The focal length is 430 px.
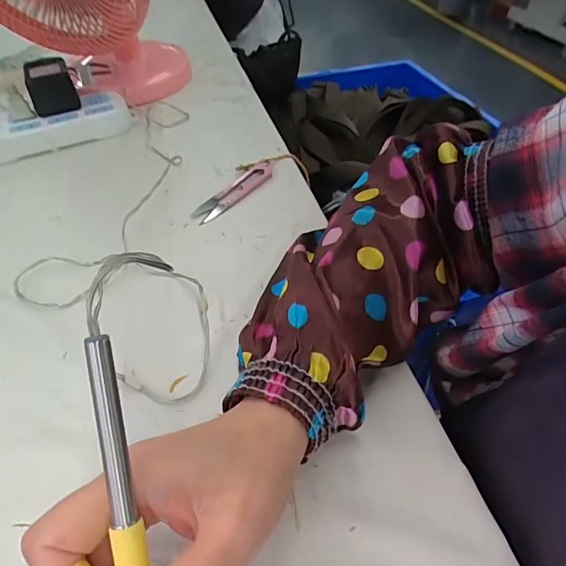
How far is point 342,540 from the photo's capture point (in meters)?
0.222

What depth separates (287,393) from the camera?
8.30 inches

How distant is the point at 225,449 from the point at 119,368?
0.144 metres

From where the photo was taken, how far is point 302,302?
24.3cm

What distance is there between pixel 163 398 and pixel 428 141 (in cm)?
25.3

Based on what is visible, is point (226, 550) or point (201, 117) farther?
point (201, 117)

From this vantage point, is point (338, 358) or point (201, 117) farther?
point (201, 117)

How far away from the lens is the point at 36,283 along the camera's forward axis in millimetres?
346

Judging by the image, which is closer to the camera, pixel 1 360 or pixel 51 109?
pixel 1 360

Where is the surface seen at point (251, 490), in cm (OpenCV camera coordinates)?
(-1.3, 8.1, 16.7)

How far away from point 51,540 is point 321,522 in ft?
0.449

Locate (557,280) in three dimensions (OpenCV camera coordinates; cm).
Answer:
(14.0, -0.1, 22.3)

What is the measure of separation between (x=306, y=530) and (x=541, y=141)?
249 mm

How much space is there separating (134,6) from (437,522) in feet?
2.134

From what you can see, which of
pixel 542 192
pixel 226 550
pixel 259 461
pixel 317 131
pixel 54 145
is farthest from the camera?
pixel 317 131

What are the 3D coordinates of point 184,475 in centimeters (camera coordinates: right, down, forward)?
(-3.8, 7.3, 16.1)

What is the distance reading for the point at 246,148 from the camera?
480mm

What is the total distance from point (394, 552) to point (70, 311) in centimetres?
27.6

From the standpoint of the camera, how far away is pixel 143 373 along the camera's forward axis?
294mm

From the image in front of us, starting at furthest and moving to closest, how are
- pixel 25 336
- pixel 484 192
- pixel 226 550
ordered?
pixel 25 336 → pixel 484 192 → pixel 226 550

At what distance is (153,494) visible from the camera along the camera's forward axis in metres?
0.155

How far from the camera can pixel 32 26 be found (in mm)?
517

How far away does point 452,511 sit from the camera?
232mm
